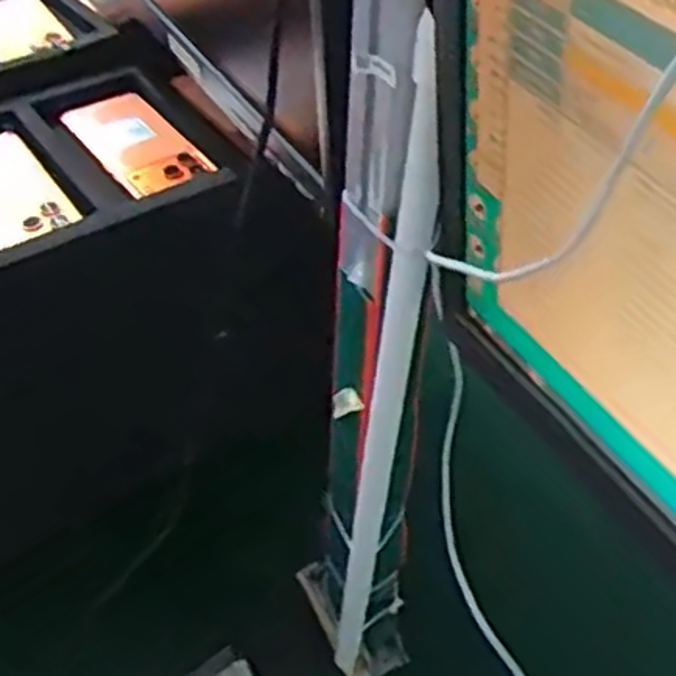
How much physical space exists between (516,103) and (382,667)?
0.599 meters

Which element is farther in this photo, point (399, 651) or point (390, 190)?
point (399, 651)

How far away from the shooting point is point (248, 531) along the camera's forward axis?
801 mm

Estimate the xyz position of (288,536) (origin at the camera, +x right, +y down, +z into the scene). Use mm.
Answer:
(-42, 173, 815)

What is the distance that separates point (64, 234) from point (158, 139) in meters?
0.153

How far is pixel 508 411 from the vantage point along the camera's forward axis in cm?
59.6

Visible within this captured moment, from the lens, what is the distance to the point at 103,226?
0.705 metres

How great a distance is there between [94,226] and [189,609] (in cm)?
34.0

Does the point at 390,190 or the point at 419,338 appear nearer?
the point at 390,190

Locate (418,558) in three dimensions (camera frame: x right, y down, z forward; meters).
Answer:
(0.070, 0.191, 0.808)

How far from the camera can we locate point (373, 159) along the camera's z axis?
1.616ft

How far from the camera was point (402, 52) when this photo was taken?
434mm

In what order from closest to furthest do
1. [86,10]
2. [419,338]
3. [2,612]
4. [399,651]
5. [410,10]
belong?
[410,10] → [419,338] → [2,612] → [399,651] → [86,10]

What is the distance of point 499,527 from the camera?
2.037 feet

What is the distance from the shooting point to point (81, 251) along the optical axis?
69.4cm

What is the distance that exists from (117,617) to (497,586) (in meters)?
0.337

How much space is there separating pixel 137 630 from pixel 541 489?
38.1 centimetres

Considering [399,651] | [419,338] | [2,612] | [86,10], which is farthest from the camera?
[86,10]

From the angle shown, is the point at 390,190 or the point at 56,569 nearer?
the point at 390,190

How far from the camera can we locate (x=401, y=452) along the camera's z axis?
63.8 centimetres

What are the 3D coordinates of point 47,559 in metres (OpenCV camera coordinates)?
(-0.230, 0.176, 0.750)

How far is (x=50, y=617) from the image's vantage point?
759 mm

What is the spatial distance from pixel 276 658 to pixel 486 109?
61.0 cm
